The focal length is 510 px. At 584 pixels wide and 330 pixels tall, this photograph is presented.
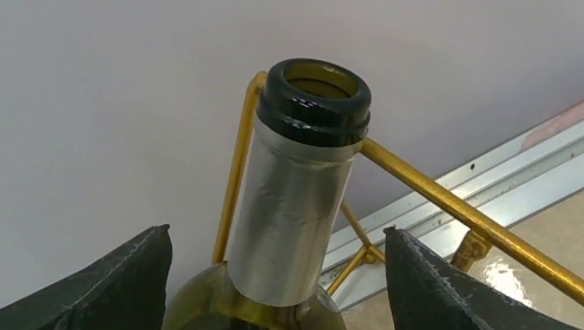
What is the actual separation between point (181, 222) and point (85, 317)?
190 mm

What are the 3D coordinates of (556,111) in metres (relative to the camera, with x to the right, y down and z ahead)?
(0.175, -0.036, 0.330)

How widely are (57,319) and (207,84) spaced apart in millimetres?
129

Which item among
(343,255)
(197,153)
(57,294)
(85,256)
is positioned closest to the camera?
(57,294)

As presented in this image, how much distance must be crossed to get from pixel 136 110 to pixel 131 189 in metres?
0.054

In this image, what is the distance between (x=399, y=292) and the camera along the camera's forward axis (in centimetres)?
12.5

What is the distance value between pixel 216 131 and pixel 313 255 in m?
0.095

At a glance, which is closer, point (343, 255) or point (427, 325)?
point (427, 325)

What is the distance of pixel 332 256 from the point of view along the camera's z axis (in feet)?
1.099

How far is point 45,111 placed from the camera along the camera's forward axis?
18.1 centimetres

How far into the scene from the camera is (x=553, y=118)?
335mm

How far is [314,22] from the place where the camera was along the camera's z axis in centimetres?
19.2

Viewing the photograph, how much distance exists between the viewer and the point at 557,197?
0.992 feet

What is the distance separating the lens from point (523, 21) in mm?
241

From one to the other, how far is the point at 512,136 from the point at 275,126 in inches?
10.45

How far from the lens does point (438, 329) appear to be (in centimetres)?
9.2

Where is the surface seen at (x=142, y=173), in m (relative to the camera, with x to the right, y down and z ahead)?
(-0.068, 0.004, 0.231)

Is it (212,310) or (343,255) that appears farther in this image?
(343,255)

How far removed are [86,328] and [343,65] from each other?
0.158 meters

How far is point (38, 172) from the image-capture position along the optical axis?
0.677 ft

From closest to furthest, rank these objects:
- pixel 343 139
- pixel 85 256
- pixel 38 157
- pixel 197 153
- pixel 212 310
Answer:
pixel 343 139, pixel 212 310, pixel 38 157, pixel 197 153, pixel 85 256

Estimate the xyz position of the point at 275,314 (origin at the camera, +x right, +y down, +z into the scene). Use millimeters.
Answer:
(-5, 47, 160)

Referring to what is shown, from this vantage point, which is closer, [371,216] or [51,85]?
[51,85]
